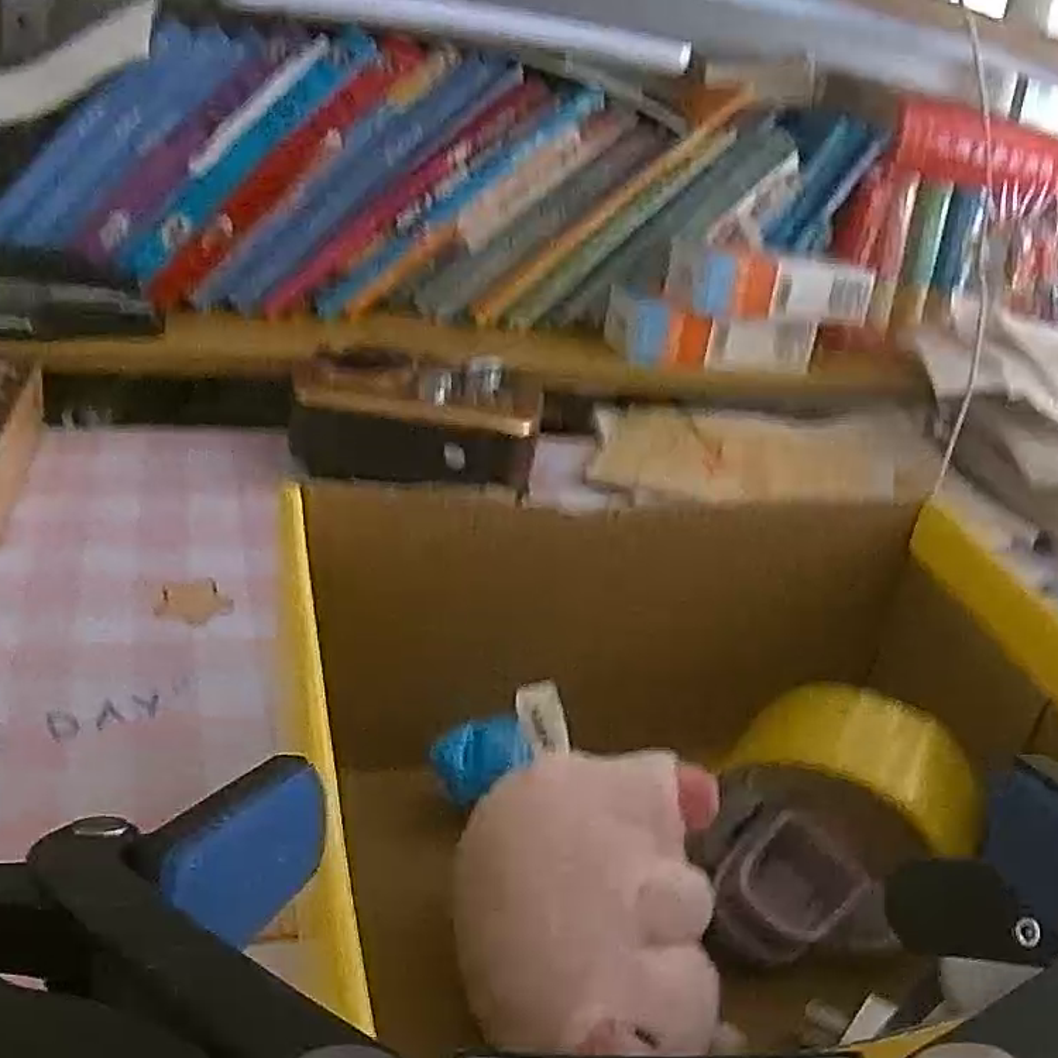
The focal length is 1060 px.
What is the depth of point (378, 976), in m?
0.29
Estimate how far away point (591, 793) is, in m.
0.27
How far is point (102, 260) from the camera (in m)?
0.59
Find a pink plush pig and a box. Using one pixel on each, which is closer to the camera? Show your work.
Pink plush pig: pixel (579, 904), depth ~ 25.3 cm
Box: pixel (711, 280), depth ~ 69.4 cm
Depths: 25.3 < 69.4
Answer: pink plush pig
